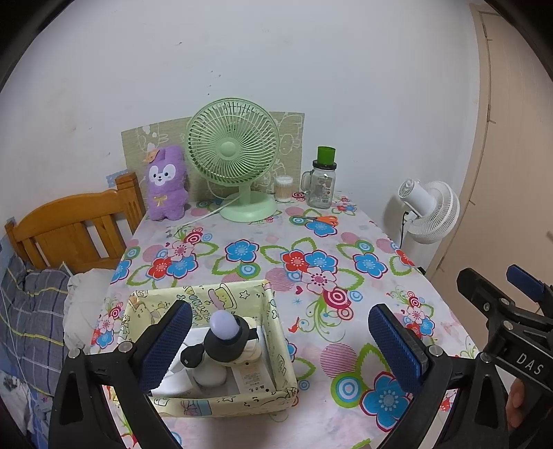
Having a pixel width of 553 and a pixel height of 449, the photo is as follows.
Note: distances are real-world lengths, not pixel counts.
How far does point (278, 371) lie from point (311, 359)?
0.09 m

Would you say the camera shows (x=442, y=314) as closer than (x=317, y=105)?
Yes

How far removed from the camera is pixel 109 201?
541mm

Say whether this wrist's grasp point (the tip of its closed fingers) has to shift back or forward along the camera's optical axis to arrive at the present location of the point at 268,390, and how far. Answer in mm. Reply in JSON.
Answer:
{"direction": "forward", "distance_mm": 82}

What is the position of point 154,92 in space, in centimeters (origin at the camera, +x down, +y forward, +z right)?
(-44.2, 43.4, -36.9)

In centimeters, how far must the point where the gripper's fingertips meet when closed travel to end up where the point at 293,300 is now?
24.5

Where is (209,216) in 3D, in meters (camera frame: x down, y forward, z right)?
(-0.073, 0.594, -0.200)

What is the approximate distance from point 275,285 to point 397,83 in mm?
840

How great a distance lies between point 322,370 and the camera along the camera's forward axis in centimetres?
25.9

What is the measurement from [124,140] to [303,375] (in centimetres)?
76.7

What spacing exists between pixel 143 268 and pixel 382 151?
2.916ft

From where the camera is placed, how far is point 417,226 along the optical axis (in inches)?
29.30

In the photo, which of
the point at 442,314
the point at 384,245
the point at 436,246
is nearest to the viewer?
the point at 442,314

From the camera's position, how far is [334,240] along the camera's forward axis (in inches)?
20.13

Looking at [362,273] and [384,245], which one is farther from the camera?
[384,245]

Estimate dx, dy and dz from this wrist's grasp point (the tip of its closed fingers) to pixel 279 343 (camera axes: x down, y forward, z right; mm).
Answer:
(71, 72, 2)

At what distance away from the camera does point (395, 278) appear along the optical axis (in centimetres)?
40.6

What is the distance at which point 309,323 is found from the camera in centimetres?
32.7

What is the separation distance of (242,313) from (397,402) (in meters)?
0.27

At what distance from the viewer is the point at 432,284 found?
121.7cm

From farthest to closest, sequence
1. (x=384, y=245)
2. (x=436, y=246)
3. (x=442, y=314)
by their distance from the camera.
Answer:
1. (x=436, y=246)
2. (x=384, y=245)
3. (x=442, y=314)

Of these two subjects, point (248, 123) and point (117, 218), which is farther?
point (117, 218)

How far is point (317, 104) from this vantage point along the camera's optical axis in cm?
57.7

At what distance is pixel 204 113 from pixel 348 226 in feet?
1.52

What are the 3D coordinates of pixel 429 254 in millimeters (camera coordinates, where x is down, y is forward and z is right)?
(93, 1217, 1053)

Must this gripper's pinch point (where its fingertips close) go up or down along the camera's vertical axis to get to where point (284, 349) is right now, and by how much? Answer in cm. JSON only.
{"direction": "down", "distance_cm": 7.5}

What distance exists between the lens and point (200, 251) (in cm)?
46.7
